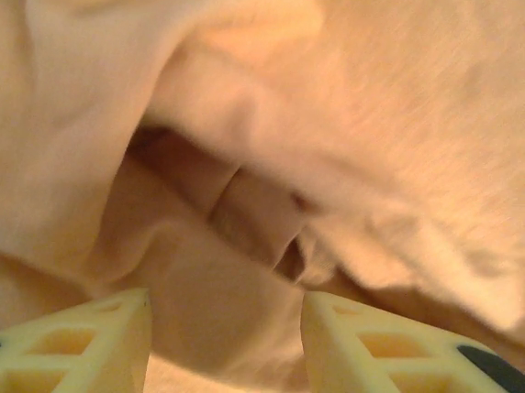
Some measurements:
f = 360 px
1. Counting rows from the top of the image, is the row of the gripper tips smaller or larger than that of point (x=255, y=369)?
The row number is smaller for the gripper tips.
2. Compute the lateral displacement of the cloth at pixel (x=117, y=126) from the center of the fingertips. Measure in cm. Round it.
3 centimeters left or so.
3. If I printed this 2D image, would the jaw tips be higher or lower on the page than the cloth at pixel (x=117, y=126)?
The jaw tips are lower in the 2D image.
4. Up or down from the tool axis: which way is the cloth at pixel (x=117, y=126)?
The gripper should go up.
